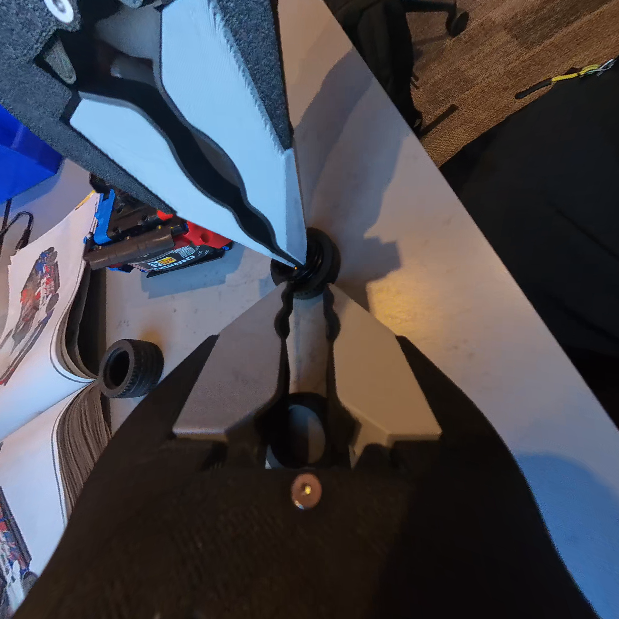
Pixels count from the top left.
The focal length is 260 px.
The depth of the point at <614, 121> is 7.5 in.
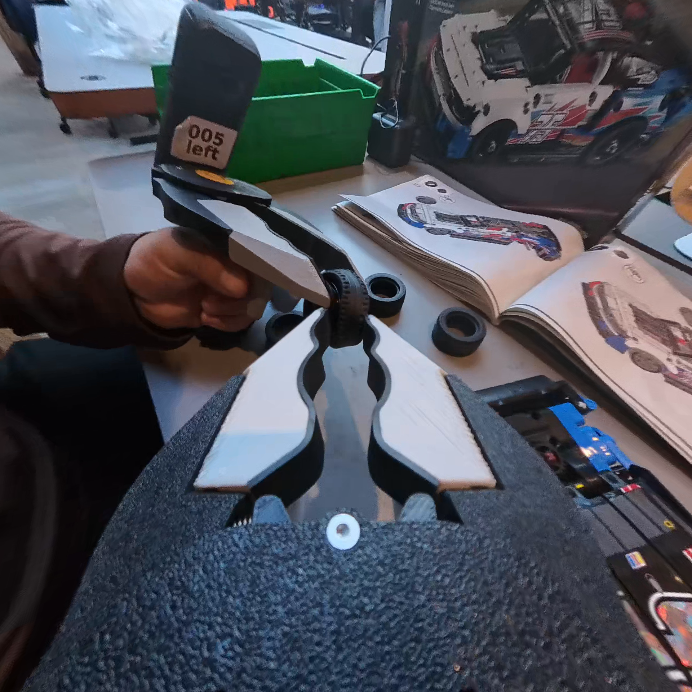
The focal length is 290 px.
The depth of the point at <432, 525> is 2.1 in.
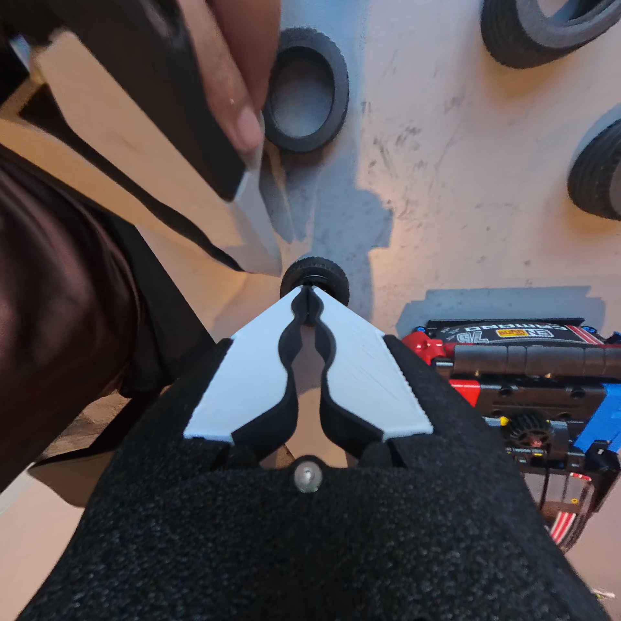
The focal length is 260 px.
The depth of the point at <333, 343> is 3.7 in.
